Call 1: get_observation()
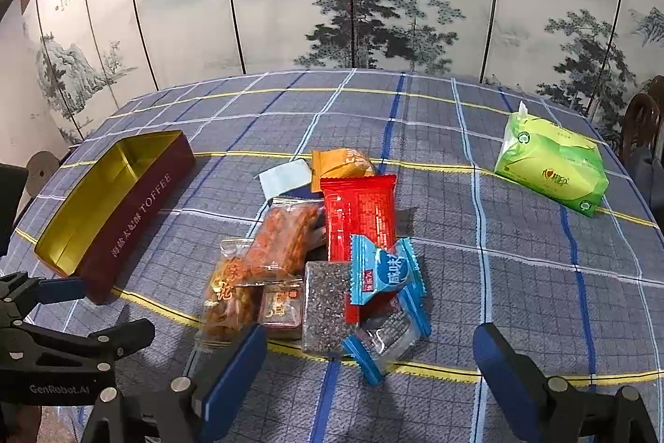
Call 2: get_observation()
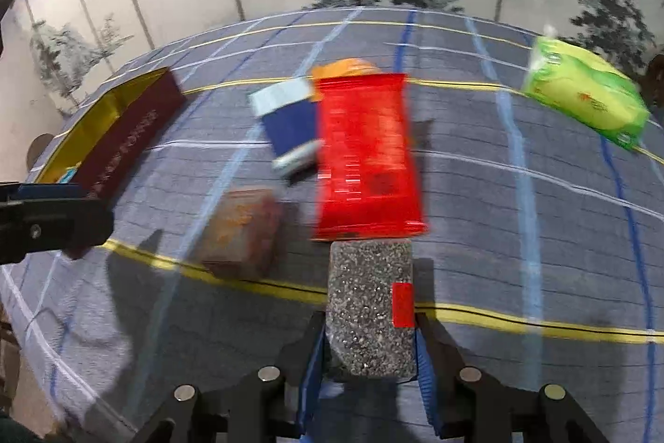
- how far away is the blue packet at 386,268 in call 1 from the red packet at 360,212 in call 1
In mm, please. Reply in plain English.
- Roughly 60 millimetres.
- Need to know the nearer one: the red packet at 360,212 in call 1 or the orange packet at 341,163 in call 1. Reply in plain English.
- The red packet, by the look of it.
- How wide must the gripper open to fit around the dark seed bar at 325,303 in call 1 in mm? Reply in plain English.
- 25 millimetres
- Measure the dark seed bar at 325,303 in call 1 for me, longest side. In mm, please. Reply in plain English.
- My estimate is 58 millimetres.
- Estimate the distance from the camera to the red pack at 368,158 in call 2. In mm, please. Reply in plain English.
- 157 millimetres from the camera.
